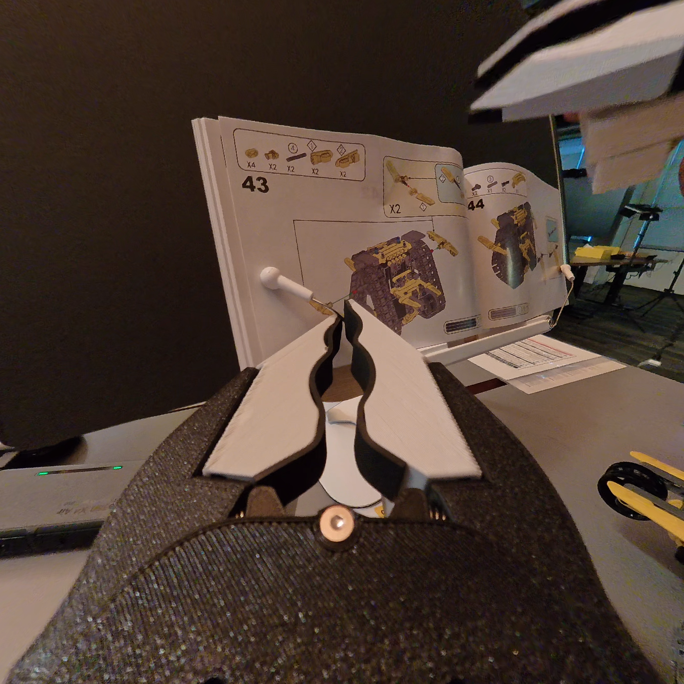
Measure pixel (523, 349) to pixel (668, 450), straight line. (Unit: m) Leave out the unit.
0.268

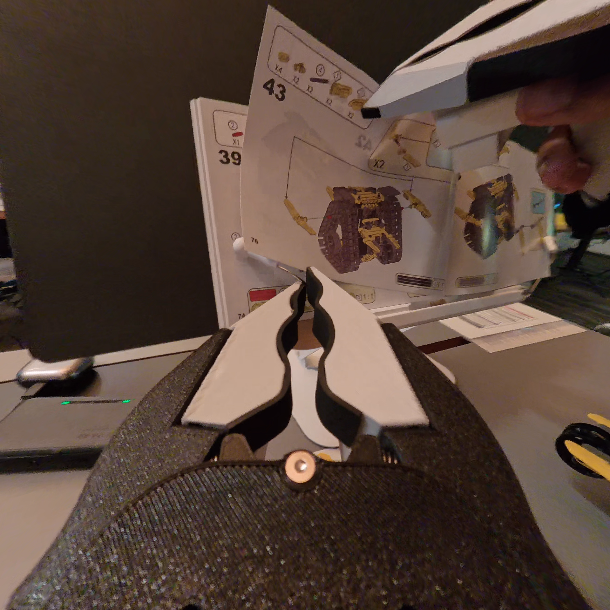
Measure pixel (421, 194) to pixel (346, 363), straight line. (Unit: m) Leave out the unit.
0.162

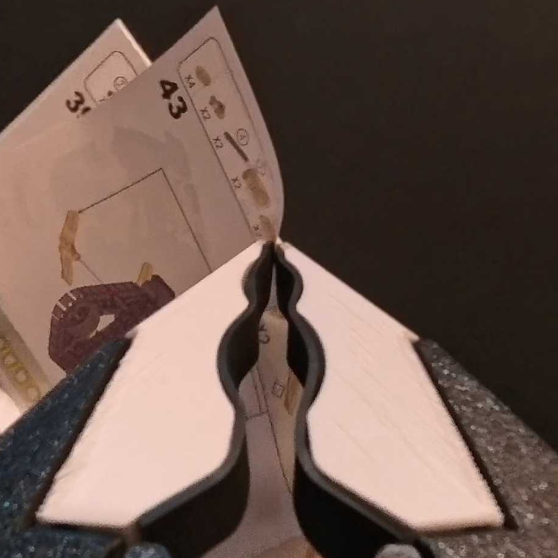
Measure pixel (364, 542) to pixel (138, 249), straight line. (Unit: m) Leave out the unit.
0.129

